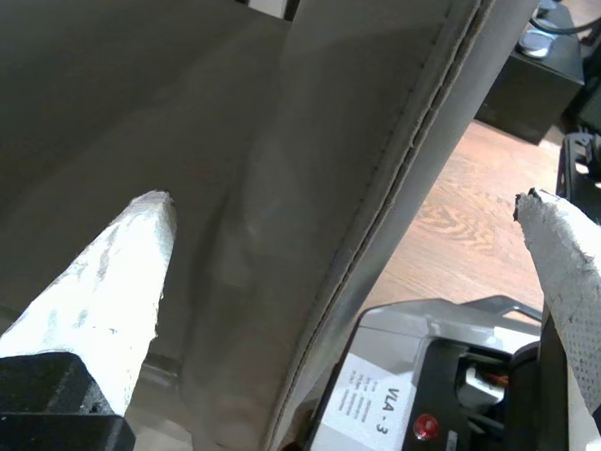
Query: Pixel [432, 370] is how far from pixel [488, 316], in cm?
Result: Somewhere around 14.8 cm.
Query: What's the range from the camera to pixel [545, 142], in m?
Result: 1.535 m from the camera.
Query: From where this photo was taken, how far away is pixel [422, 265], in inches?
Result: 40.9 in from the camera.
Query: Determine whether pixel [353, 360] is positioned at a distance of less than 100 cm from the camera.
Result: Yes.
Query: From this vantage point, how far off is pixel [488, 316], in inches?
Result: Looks like 27.1 in.
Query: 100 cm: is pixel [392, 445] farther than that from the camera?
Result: No.
